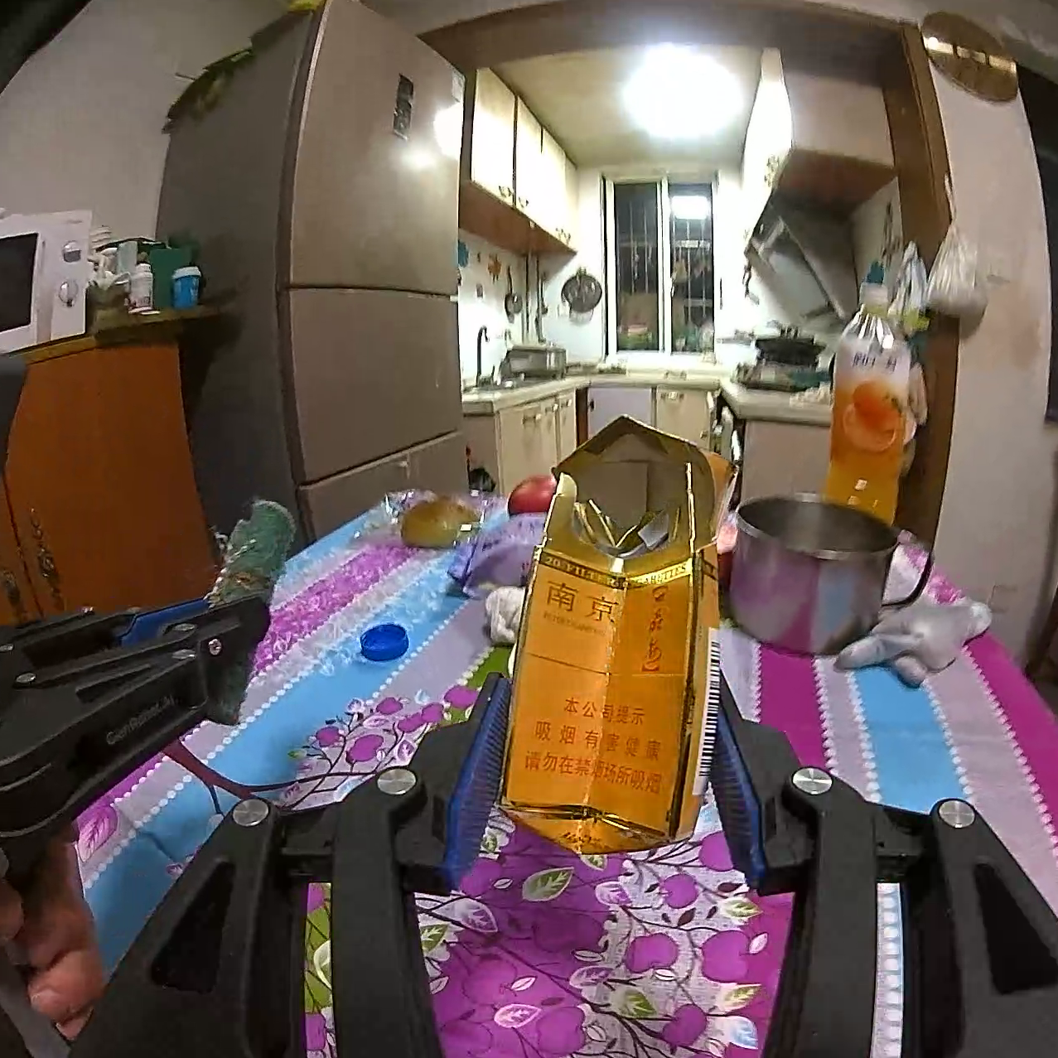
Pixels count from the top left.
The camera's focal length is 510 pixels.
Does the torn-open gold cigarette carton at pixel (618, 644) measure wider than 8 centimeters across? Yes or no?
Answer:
no
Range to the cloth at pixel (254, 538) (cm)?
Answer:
17.2 centimeters
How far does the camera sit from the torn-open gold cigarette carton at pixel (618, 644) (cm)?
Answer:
11.8 centimeters
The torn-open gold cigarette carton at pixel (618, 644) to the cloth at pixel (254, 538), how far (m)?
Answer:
0.157 meters
